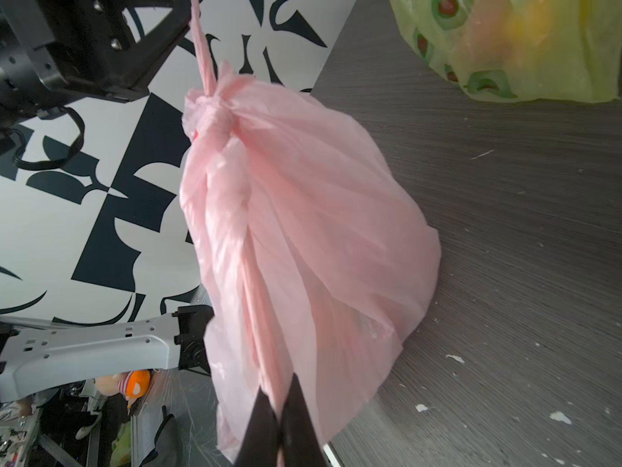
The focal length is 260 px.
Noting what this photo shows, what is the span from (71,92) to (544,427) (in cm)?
41.8

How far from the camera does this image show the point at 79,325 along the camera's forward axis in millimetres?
572

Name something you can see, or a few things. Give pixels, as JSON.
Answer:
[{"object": "pink bag", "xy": [313, 222]}]

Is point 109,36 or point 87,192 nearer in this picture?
point 109,36

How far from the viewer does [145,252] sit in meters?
0.603

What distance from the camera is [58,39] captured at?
0.144 meters

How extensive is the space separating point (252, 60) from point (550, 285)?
25.20 inches

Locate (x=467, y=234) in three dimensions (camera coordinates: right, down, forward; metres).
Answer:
(0.172, 0.001, 0.305)

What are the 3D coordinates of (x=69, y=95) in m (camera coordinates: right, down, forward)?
(-0.185, -0.098, 0.184)

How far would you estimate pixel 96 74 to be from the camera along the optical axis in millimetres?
169

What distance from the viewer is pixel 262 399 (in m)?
0.082

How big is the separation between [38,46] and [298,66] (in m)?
0.606

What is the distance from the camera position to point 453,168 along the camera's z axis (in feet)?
1.114

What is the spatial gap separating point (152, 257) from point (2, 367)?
36.2 cm

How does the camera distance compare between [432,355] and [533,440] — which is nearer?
[533,440]

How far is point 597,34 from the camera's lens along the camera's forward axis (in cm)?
21.9

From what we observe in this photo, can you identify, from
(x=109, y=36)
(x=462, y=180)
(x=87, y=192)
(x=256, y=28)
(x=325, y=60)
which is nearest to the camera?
(x=109, y=36)

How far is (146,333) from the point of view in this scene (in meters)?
0.353
